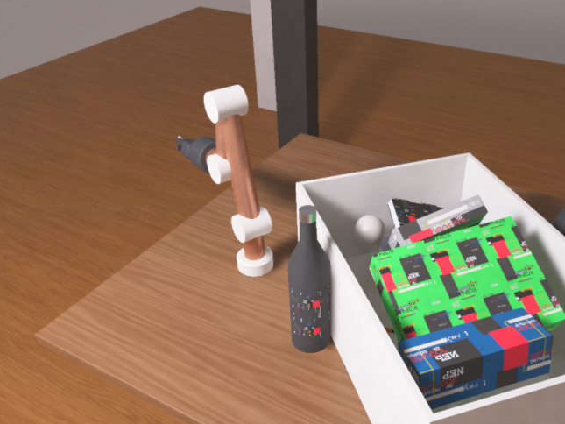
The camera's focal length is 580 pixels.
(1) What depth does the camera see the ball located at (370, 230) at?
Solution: The depth is 119.1 centimetres.
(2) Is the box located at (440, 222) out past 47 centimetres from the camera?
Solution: yes
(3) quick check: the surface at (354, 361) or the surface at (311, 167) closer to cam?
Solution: That would be the surface at (354, 361).
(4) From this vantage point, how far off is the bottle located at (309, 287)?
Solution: Around 100.0 centimetres.
